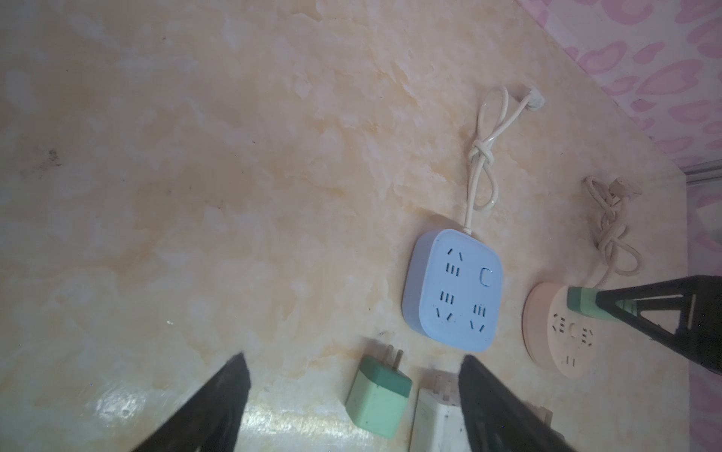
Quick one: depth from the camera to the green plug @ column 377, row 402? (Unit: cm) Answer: 19.9 centimetres.
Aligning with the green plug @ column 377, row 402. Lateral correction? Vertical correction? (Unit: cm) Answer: Right: 2.2 centimetres and down: 11.8 centimetres.
